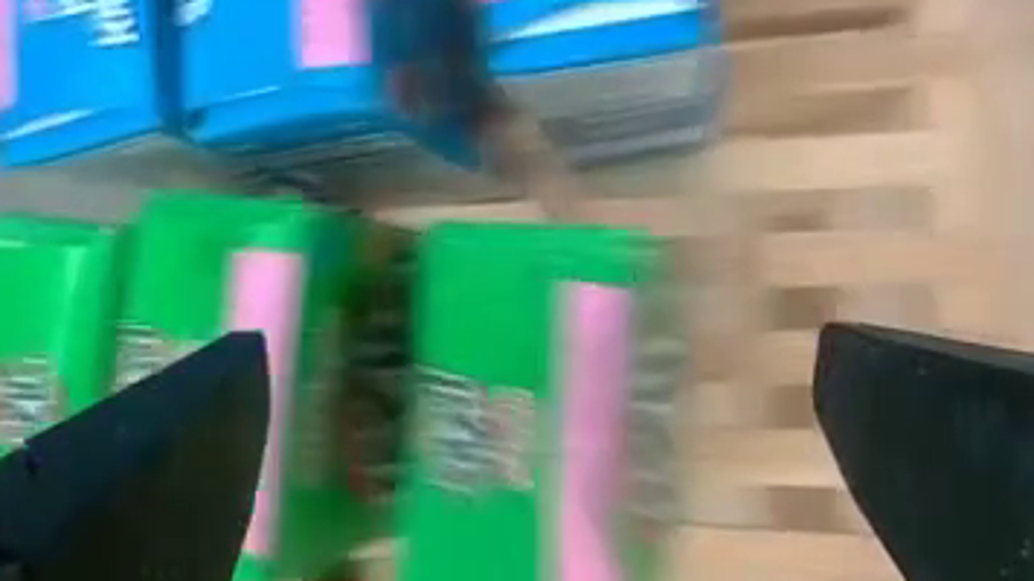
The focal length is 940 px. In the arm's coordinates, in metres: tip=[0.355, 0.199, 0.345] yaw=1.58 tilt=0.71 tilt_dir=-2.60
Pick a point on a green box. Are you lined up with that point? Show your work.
Green box: at (535, 509)
Where the gripper would land, going straight down: (628, 392)
Offset right in the picture: about -0.015 m
Offset up in the picture: about -0.019 m
Picture right, in the arm's axes = (cos(yaw), sin(yaw)) = (cos(1.58), sin(1.58)) = (-0.009, 1.000)
Picture up, in the arm's axes = (-sin(yaw), cos(yaw)) = (-1.000, -0.009)
Move = offset right * picture right + offset up * picture up = -0.015 * (-0.009, 1.000) + (-0.019) * (-1.000, -0.009) = (0.019, -0.015) m
Goal = tip + move = (0.355, 0.199) + (0.019, -0.015) = (0.374, 0.184) m
Distance to move = sqrt(0.019^2 + (-0.015)^2) = 0.024 m
Lined up (within 0.02 m)? 0.024 >= 0.02, so no
